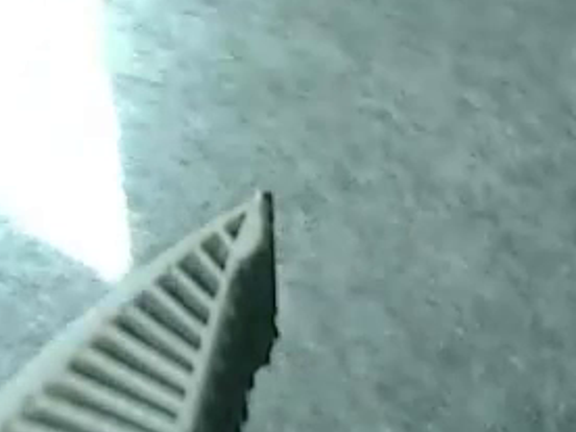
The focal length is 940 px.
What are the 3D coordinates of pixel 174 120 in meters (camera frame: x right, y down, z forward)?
(-0.035, -0.029, 0.291)

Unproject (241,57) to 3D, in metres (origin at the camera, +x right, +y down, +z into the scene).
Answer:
(-0.015, -0.051, 0.301)

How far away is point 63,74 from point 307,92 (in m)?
0.075

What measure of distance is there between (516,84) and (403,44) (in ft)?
0.133

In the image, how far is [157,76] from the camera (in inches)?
11.71

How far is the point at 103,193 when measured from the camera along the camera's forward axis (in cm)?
27.7

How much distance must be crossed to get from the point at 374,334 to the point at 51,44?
136mm

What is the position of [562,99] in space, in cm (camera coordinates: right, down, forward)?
(9.2, -3.9, 30.8)

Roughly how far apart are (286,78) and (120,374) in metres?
0.207

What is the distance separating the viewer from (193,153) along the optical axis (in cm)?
28.5

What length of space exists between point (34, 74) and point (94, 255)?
0.066 meters

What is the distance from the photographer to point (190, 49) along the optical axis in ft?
0.992

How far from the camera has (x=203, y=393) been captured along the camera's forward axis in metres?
0.101

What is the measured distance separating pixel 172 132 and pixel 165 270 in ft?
0.575

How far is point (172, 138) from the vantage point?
287mm

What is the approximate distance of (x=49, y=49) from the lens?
0.300 metres

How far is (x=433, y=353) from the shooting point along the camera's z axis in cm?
26.5

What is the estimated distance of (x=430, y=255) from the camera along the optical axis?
277 mm

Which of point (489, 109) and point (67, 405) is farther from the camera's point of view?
point (489, 109)

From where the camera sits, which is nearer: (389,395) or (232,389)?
(232,389)
